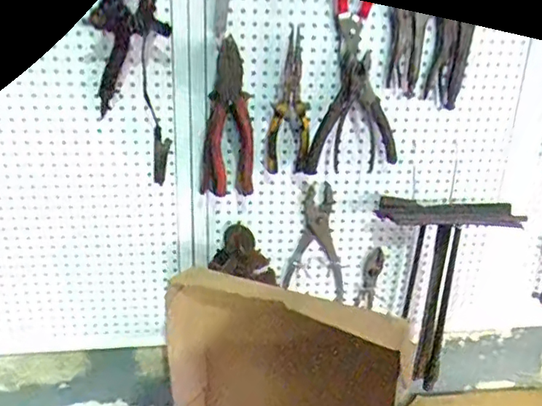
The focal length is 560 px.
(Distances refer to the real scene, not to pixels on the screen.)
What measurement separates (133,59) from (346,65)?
286 millimetres

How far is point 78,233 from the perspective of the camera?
83.8cm

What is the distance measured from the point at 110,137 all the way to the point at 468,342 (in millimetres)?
778

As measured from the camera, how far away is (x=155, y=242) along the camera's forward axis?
2.818 feet

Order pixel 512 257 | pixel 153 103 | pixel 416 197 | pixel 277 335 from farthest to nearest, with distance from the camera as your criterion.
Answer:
pixel 512 257 > pixel 416 197 > pixel 153 103 > pixel 277 335

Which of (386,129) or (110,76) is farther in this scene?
(386,129)

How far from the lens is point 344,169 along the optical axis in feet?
2.755

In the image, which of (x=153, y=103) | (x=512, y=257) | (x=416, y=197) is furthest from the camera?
(x=512, y=257)

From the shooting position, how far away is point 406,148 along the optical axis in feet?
2.760

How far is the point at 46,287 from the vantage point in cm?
86.5

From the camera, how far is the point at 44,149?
776mm

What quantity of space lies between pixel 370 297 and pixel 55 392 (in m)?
0.585

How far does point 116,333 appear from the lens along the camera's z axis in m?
0.917

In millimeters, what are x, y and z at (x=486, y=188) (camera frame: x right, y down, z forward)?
(339, -22, 882)

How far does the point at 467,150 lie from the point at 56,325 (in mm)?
701

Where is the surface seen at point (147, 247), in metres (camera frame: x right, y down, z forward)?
(-0.190, 0.069, 0.860)

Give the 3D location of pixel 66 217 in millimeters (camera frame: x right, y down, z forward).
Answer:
(-301, 22, 824)

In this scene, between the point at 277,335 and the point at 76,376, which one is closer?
the point at 277,335

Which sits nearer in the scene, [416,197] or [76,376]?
[416,197]

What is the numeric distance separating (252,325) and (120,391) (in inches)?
17.97

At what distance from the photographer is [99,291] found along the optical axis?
34.71 inches

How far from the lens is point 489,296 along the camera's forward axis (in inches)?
39.39

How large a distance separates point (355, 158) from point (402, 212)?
11.7 cm
